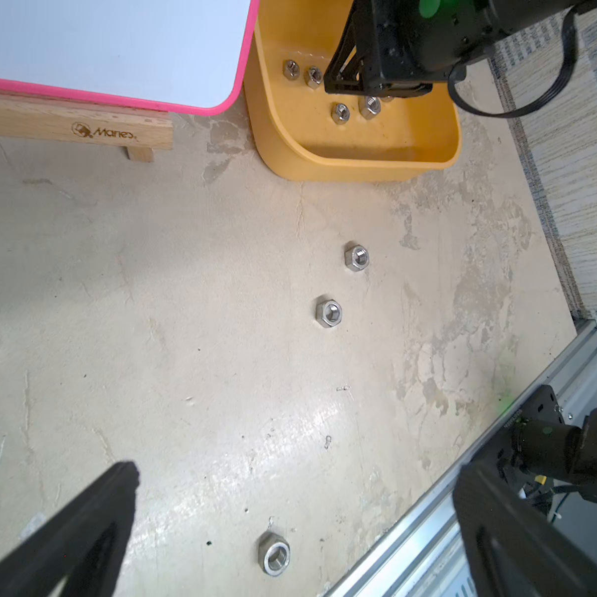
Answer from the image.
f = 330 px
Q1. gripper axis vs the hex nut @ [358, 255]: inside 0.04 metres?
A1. No

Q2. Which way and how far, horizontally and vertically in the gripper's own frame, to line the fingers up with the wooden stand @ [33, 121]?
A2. The gripper should go 157 millimetres left and 82 millimetres up.

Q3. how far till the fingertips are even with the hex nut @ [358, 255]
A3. About 277 millimetres along the axis.

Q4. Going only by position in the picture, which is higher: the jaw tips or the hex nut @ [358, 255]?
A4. The hex nut @ [358, 255] is higher in the picture.

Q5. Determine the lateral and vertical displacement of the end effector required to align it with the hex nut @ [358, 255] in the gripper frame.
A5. To line the gripper up with the hex nut @ [358, 255] in its own frame, it should move 62 millimetres right and 45 millimetres down.

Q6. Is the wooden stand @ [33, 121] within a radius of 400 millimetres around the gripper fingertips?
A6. Yes

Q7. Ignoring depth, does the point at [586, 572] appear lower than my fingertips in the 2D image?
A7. Yes.

